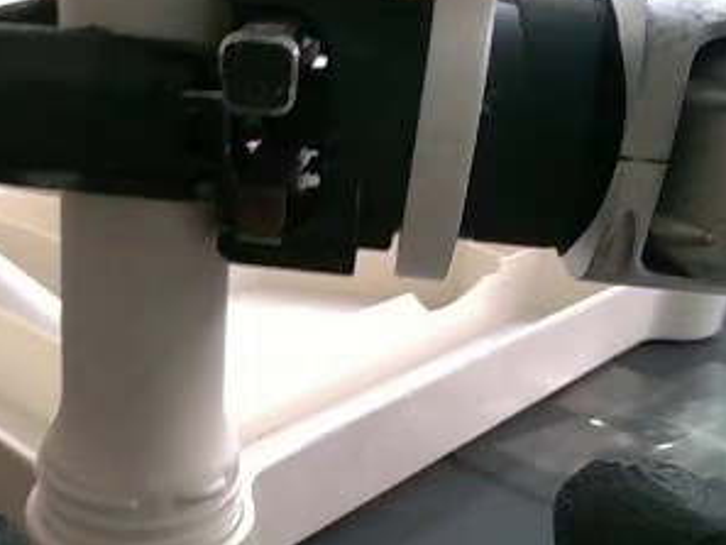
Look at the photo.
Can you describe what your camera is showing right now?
A white post with a ringed base joins a white frame on a dark grey surface, with black and silver mechanical parts across the top and a dark rounded object in the bottom right corner.
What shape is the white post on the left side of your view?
Roughly cylindrical, flaring at the bottom
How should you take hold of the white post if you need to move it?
Grip it gently around its smooth, straight section and move slowly, since it seems to be joined to the white frame.
Could you figure out which of point <600, 316> and point <218, 101> is farther away? Answer in a sentence.
Given point <600, 316> and point <218, 101>, the farther one from the lens is point <600, 316>.
does point <226, 504> sit closer to the lens than the leg at pixel <147, 296> does
Reply YES or NO.
NO
How far away does point <20, 18> sit from the point where this was shot, in cm? Answer in a sentence.
Point <20, 18> sits 20.0 cm from the camera.
If you measured straight from the leg at pixel <147, 296> to point <226, 504> with a ruler, what would you get, in cm? Answer in a sentence.
The real-world distance between the leg at pixel <147, 296> and point <226, 504> is approximately 6.5 cm.
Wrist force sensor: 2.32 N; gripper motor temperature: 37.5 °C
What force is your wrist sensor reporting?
My wrist sensor is reporting a force of 2.32 N.
